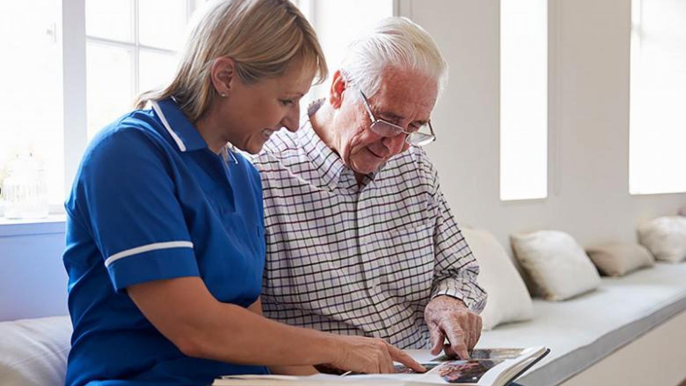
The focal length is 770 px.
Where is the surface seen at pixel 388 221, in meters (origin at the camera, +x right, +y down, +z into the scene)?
(0.11, 0.07, 1.93)

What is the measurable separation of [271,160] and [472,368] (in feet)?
2.30

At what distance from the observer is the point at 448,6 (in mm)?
3250

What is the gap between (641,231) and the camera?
5.28 meters

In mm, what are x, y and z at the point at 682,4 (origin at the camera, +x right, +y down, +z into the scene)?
(2635, -1465, 6004)

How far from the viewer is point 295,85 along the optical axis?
4.46 feet

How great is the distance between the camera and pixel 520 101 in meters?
4.27

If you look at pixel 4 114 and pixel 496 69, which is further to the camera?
pixel 496 69

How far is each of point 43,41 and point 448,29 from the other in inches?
68.8

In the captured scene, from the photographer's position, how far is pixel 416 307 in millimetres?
1973

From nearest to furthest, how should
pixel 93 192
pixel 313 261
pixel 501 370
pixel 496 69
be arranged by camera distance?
pixel 93 192 → pixel 501 370 → pixel 313 261 → pixel 496 69

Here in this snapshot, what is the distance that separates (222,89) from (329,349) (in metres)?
0.49

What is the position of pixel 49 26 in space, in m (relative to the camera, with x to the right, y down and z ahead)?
(-0.80, -0.45, 2.10)

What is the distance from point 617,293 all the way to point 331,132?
2469 millimetres

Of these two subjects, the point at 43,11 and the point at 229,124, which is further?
the point at 43,11

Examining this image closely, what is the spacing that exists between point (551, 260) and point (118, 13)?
2.37 m

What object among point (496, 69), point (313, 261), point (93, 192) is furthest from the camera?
point (496, 69)

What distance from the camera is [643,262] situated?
15.5 feet

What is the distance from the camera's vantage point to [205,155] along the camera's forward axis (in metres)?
1.38

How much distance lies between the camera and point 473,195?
11.5 feet

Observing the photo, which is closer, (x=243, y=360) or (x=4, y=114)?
(x=243, y=360)

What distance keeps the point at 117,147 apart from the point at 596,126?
3.97 metres

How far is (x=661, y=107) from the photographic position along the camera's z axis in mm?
6113
